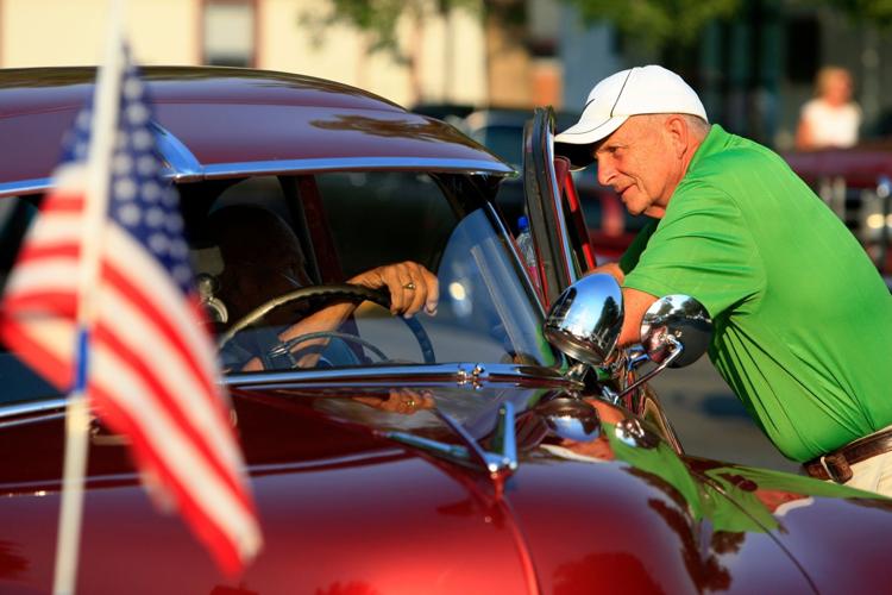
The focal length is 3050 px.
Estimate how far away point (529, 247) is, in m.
7.821
